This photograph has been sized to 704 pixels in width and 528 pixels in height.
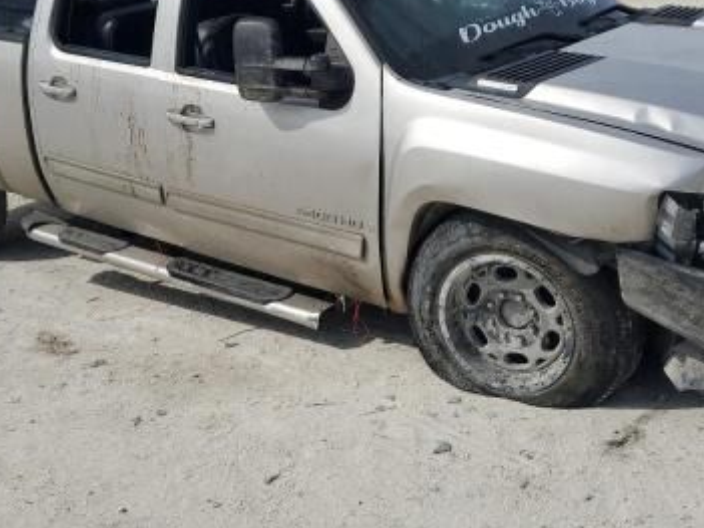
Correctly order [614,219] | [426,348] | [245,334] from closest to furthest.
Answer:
[614,219]
[426,348]
[245,334]

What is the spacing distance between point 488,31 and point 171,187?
1.59 m

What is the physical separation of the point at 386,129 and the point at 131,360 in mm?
1689

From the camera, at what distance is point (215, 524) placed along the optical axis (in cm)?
360

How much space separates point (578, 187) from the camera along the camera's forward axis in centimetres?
355

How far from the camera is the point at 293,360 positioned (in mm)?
4733

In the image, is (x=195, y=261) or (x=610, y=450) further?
(x=195, y=261)

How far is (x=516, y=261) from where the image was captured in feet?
12.7

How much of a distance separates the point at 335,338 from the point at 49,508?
61.5 inches

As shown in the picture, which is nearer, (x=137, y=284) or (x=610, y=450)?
(x=610, y=450)

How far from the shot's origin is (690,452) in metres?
3.71

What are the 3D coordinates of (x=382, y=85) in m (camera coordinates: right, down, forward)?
(0.11, -0.68, 4.06)

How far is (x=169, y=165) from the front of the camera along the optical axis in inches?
190

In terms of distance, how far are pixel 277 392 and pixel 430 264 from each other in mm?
864

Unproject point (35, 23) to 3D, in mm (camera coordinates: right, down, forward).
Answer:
(-1562, -1188, 5321)

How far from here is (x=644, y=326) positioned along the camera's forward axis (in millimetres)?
3874

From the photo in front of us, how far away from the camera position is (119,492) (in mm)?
3848

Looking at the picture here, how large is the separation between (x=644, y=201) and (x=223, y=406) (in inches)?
74.7

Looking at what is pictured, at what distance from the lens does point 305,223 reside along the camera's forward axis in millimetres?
4450

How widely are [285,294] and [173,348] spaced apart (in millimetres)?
650

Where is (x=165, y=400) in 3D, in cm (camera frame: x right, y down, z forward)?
(-76, 55, 450)

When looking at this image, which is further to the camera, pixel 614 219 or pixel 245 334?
pixel 245 334

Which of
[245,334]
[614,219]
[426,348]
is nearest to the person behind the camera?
[614,219]
